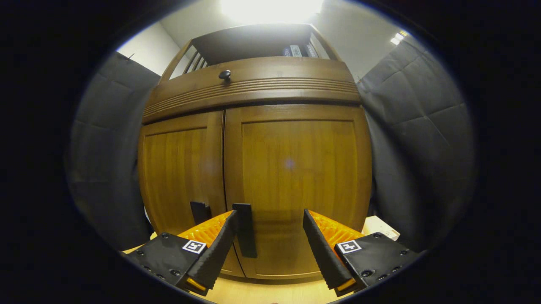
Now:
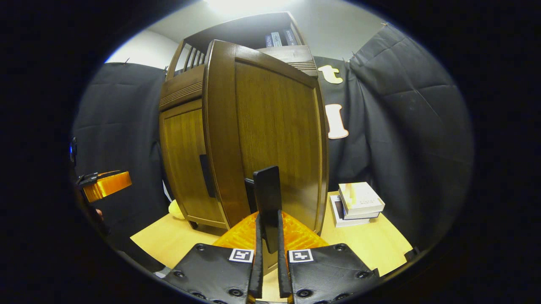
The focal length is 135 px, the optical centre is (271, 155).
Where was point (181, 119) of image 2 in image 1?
[166, 140]
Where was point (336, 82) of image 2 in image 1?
hidden
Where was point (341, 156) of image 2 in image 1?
hidden
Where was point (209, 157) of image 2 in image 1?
moved
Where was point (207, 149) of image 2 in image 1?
moved
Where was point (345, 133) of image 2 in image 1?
hidden
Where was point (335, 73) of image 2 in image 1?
hidden
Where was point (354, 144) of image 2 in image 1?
hidden
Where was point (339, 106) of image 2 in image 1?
hidden
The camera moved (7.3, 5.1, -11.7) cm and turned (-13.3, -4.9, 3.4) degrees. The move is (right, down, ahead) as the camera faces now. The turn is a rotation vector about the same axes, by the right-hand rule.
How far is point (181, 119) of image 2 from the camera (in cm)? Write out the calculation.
In image 1: (166, 140)
Lens distortion: too large to triangulate
Depth ≈ 36.3 cm
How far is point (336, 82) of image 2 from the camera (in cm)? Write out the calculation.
In image 1: hidden, so can't triangulate
Depth ≈ 97.1 cm
